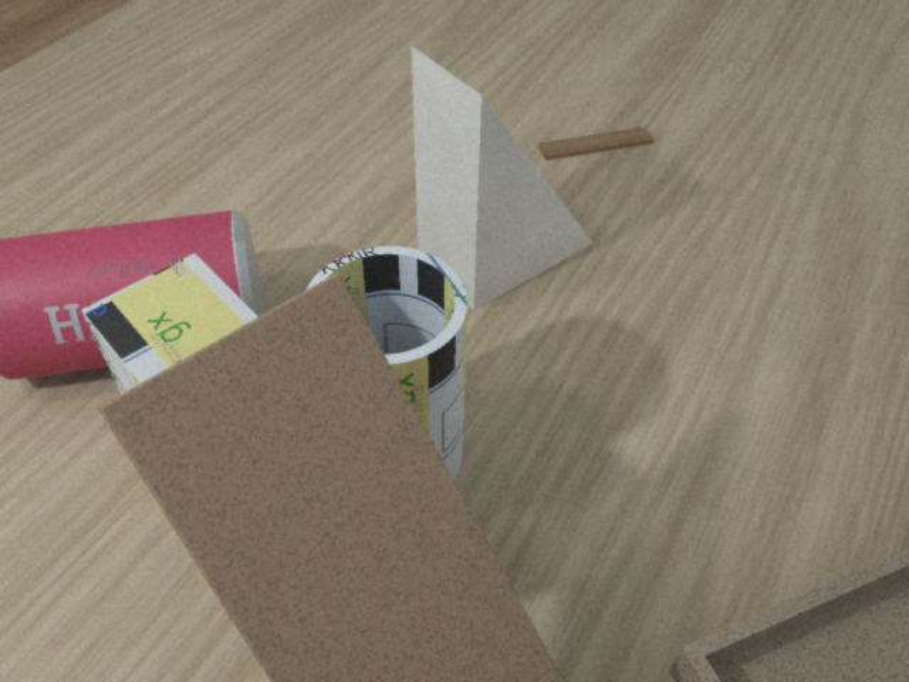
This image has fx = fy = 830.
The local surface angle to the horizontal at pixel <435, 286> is 90 degrees.
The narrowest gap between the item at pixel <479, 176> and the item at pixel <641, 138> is 4 cm.
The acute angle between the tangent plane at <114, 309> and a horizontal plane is 0 degrees.
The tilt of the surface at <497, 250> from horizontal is 90 degrees.
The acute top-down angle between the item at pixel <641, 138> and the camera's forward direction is 74 degrees.
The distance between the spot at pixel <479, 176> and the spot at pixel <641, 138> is 20 cm.
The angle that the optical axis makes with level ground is 48 degrees.
